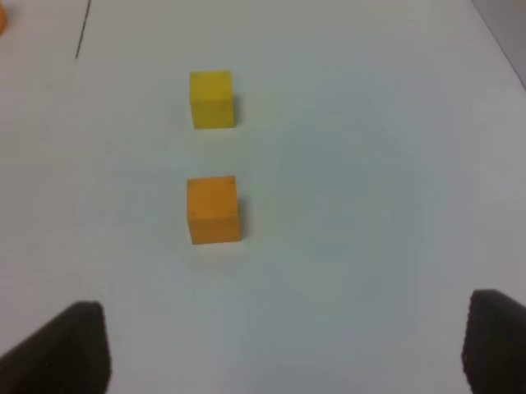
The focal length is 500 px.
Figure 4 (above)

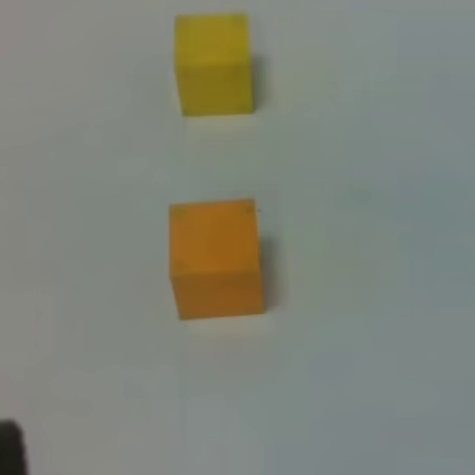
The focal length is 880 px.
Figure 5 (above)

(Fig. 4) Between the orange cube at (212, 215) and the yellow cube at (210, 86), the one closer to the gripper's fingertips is the orange cube.
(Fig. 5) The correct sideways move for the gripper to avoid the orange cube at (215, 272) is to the right.
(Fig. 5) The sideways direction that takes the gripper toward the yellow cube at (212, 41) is left.
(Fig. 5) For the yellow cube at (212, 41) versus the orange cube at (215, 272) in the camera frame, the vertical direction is up.
